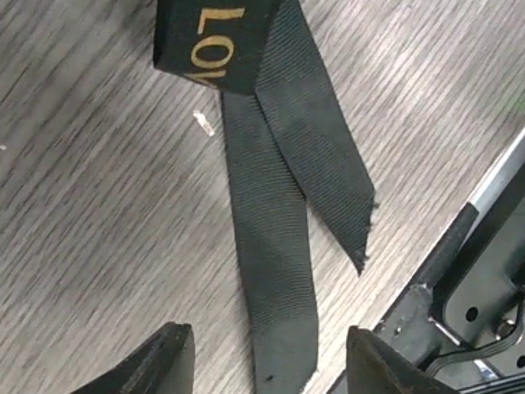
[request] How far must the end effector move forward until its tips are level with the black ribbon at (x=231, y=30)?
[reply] 2.7 centimeters
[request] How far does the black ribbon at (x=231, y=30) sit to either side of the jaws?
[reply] left: 0.7 centimeters
